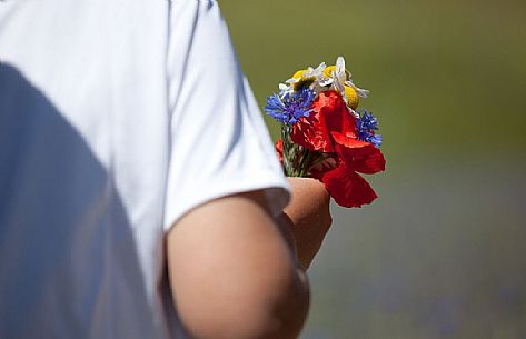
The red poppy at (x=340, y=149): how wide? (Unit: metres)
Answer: 0.068
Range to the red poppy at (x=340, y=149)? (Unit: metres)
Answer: 1.086
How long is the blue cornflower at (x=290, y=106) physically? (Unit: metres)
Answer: 0.038
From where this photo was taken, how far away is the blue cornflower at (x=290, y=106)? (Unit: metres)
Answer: 1.135
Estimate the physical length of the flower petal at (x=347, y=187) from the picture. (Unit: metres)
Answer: 0.044
